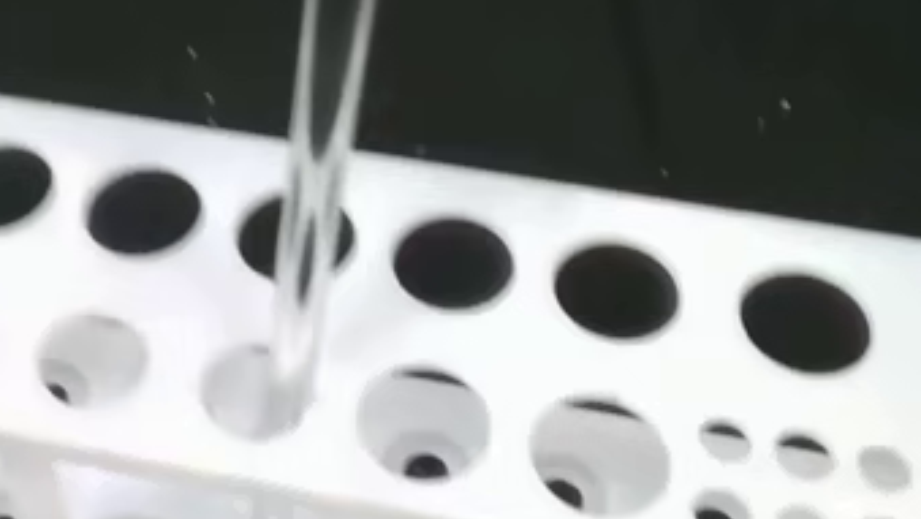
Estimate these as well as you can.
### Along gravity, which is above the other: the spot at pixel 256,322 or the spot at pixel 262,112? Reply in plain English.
The one that's higher is the spot at pixel 256,322.

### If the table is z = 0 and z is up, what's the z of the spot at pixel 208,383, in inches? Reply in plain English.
The spot at pixel 208,383 is 3.4 inches above the table.

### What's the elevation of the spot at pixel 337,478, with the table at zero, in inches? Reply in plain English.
The spot at pixel 337,478 is 3.5 inches above the table.

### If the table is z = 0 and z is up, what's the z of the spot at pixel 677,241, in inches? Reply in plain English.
Relative to the table, the height of the spot at pixel 677,241 is 3.5 inches.

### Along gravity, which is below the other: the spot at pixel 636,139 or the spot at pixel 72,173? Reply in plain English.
Of the spot at pixel 636,139 and the spot at pixel 72,173, the spot at pixel 636,139 is lower.

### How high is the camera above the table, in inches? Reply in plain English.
The camera is 13.1 inches above the table.

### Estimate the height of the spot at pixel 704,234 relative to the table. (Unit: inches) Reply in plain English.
The spot at pixel 704,234 is 3.5 inches above the table.

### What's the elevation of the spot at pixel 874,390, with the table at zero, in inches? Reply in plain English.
The spot at pixel 874,390 is 3.5 inches above the table.

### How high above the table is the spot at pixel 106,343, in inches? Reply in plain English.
Measured up from the table, the spot at pixel 106,343 is at 3.2 inches.

